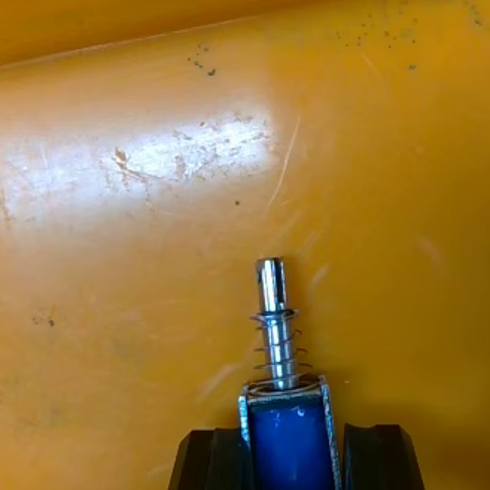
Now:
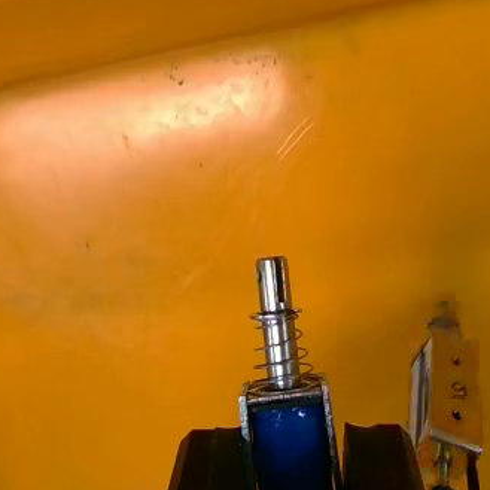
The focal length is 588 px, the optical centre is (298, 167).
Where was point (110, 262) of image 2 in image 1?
[89, 352]
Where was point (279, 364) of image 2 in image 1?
moved
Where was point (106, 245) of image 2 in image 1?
[83, 323]
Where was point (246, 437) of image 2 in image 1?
on the gripper
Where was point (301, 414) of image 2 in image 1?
moved
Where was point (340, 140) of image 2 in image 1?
[455, 164]
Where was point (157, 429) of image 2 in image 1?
out of view
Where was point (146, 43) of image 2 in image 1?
[163, 3]
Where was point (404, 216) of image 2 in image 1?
out of view
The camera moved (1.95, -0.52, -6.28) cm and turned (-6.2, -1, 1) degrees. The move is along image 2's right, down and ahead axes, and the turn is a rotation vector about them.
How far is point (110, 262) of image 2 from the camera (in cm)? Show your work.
Same point in image 1: (89, 352)
Lens distortion: small
Corrected for the turn = (89, 352) rotated by (6.2, 1, -1) degrees = (109, 287)
Disparity in y = 287 - 262 = 25 px
Pixels from centre = 287 - 167 = 120 px
Depth = (focal length * move down - pixels from centre * move ahead) / disparity = (588 * (-0.52) - 120 * (-6.28)) / 25 = (-305.76 - (-753.6)) / 25 = 447.84 / 25 = 17.9 cm
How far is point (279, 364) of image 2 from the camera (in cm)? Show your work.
Same point in image 1: it moved, so can't triangulate
Depth by eye ≈ 10.2 cm
